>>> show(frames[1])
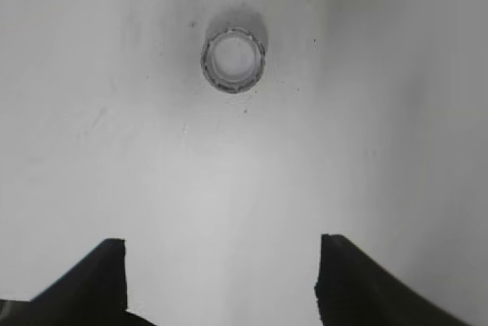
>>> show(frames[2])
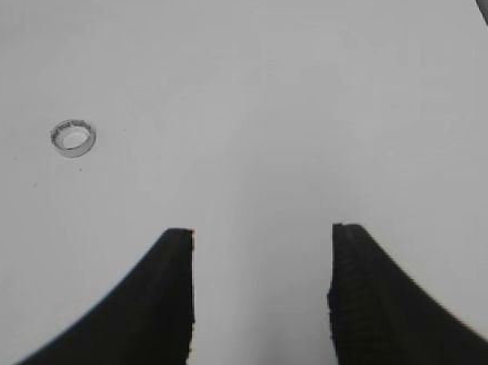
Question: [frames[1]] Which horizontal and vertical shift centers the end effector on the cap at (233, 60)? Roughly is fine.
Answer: right: 1 centimetre, up: 5 centimetres

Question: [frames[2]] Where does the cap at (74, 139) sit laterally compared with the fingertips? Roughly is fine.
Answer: left: 14 centimetres

